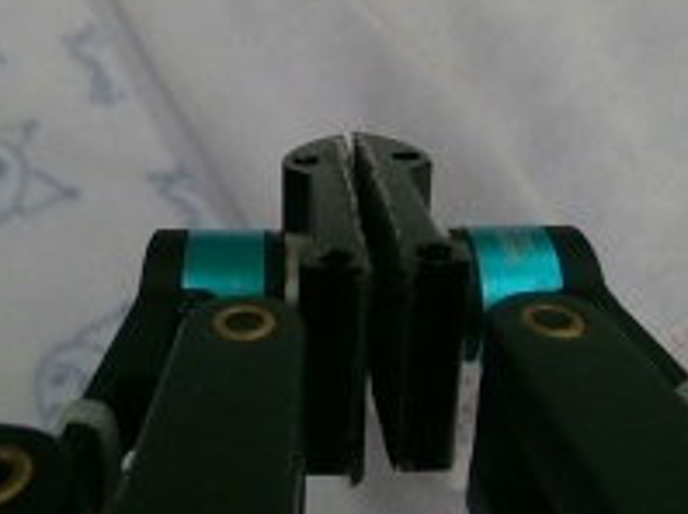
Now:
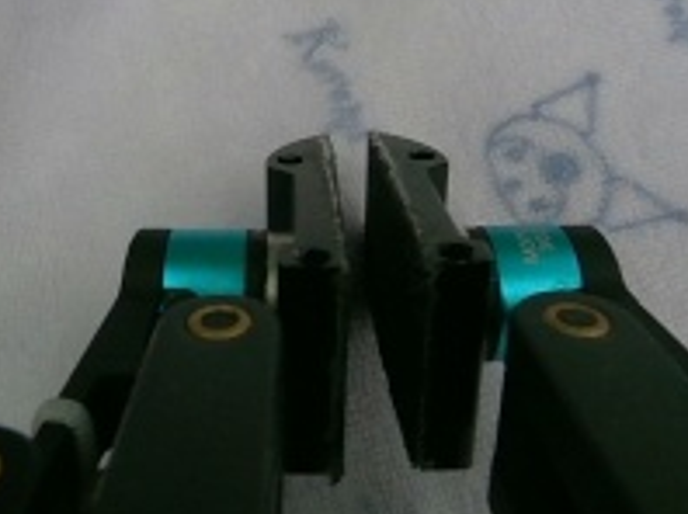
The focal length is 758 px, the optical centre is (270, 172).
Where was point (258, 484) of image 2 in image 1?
on the gripper
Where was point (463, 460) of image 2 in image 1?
on the gripper
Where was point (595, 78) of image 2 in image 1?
out of view
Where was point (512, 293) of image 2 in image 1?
on the gripper
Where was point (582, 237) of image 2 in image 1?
on the gripper
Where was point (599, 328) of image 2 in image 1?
on the gripper
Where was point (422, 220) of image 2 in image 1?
on the gripper
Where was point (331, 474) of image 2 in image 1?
on the gripper
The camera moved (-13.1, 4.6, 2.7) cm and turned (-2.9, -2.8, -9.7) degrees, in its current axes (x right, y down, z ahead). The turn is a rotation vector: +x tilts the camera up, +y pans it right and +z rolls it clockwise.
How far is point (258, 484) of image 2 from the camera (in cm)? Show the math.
Match in image 1: it moves with the camera, so can't triangulate
Depth ≈ 5.1 cm
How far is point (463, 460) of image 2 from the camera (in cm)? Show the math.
Match in image 1: it moves with the camera, so can't triangulate
Depth ≈ 7.8 cm
